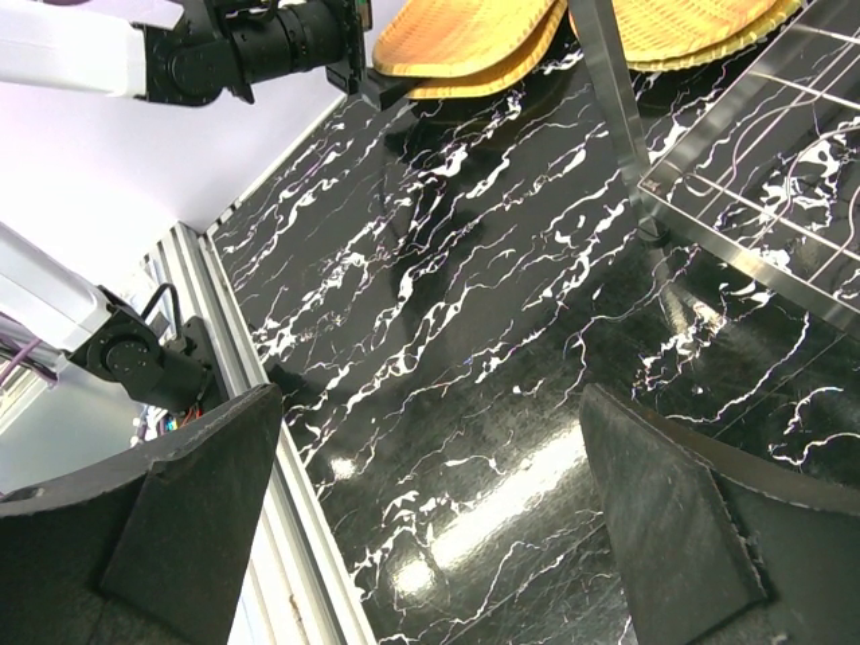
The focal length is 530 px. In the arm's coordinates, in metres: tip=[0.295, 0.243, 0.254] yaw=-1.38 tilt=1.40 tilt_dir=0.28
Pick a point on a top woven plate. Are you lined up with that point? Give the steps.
Top woven plate: pixel (661, 30)
Going straight down, the gripper lands at: (611, 517)
Gap right in the picture ≈ 0.113 m
Gap up in the picture ≈ 0.372 m
Picture right, in the arm's axes = (cos(yaw), sin(yaw)) = (cos(-1.38), sin(-1.38)) = (0.190, -0.982)
Picture up, in the arm's axes = (-sin(yaw), cos(yaw)) = (0.982, 0.190)
Move = gap right × picture right + gap up × picture up = 0.113 × (0.190, -0.982) + 0.372 × (0.982, 0.190) = (0.387, -0.040) m
Target = tip + move = (0.295, 0.243) + (0.387, -0.040) = (0.682, 0.203) m
Length of the move = √(0.387² + (-0.040)²) = 0.389 m
Lined up (within 0.02 m)? 0.389 ≥ 0.02, so no
